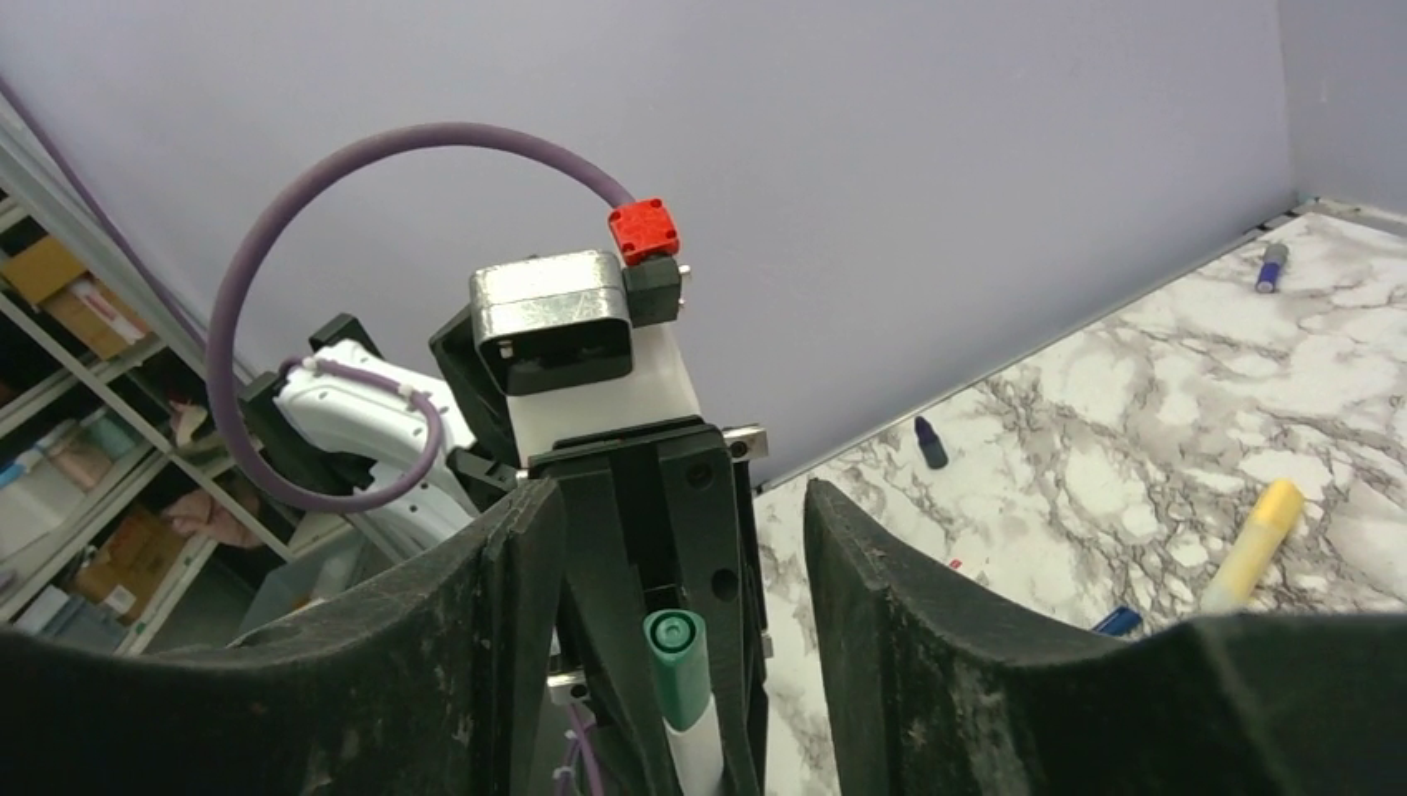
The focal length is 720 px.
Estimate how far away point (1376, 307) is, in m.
0.590
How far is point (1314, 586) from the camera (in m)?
0.450
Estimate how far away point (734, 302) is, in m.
0.745
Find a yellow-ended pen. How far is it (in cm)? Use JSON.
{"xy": [1273, 518], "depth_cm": 47.7}
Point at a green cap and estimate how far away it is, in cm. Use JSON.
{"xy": [676, 637], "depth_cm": 14.5}
